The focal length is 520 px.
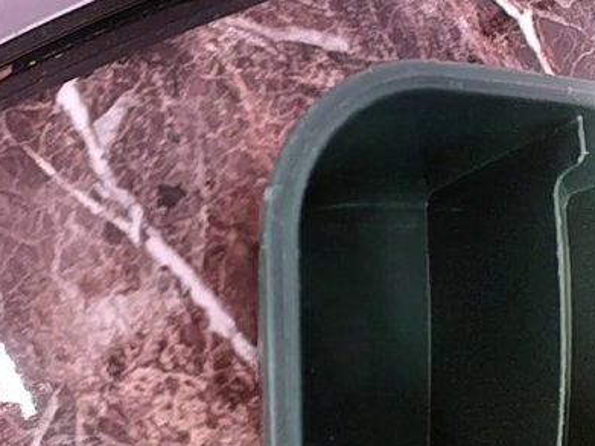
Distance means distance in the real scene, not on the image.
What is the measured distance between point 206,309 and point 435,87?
10.0 cm

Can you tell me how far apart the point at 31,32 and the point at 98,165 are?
0.07 meters

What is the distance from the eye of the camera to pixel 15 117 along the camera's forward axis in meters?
0.15

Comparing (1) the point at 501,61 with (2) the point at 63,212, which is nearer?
(2) the point at 63,212

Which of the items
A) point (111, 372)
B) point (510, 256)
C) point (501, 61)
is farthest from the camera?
point (501, 61)

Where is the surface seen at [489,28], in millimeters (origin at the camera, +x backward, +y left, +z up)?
(-183, -75, 74)

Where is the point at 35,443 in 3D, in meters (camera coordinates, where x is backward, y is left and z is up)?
(-0.138, 0.080, -0.069)

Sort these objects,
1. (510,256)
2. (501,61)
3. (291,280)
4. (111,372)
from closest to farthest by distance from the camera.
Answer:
(291,280) → (510,256) → (111,372) → (501,61)

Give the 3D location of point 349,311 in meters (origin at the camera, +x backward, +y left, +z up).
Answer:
(-0.159, -0.016, -0.027)

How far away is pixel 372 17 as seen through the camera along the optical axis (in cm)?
17.3

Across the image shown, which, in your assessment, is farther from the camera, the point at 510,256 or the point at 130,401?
the point at 130,401

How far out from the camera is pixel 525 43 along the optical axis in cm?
18.6

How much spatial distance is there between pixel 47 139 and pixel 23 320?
5.6 centimetres

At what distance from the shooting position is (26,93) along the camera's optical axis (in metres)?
0.15

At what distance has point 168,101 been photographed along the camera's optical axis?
6.17 inches

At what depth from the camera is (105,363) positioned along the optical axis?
0.476 feet

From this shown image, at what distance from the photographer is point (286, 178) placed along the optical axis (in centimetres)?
7.4

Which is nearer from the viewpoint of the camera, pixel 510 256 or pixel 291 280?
pixel 291 280

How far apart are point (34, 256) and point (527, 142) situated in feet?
0.45

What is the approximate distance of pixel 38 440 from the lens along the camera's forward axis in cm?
13.8

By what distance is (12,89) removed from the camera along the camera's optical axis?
15.0cm

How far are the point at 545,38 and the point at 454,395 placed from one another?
0.471ft

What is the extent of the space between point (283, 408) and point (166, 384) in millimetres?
88
